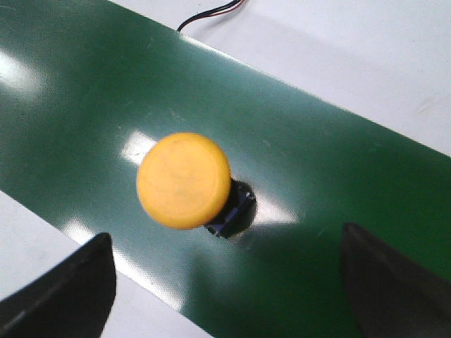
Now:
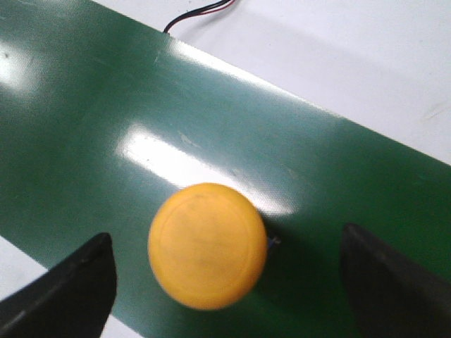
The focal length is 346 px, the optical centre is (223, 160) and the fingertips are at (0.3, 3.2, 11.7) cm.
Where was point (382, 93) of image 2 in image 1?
[376, 88]
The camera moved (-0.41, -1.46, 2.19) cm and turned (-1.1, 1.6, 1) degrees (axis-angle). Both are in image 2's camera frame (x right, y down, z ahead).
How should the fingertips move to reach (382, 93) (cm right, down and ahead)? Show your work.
In image 1: (376, 88)
Lens distortion: small
With the camera's turn undone = (376, 88) rotated by (1.1, -1.6, -1) degrees = (364, 79)
Shift in x = 364 - 382 = -18 px
Pixels from centre = 364 - 223 = 141 px
Depth = (focal length · move right - pixels from centre · move ahead) / shift = (346 · (-0.41) - 141 · 2.19) / (-18) = (-141.86 - 308.79) / (-18) = -450.65 / (-18) = 25.0 cm
Right of the camera = (x - centre x) · depth / focal length = (382 - 223) · 25.0 / 346 = 11.5 cm
Down from the camera = (y - centre y) · depth / focal length = (93 - 160) · 25.0 / 346 = -4.8 cm
Offset = (right, down, depth) - fingertips = (11.5, -4.8, 25.0) - (0.3, 3.2, 11.7) = (11.2, -8.0, 13.3) cm
If I closed now, would that point be between the fingertips? no
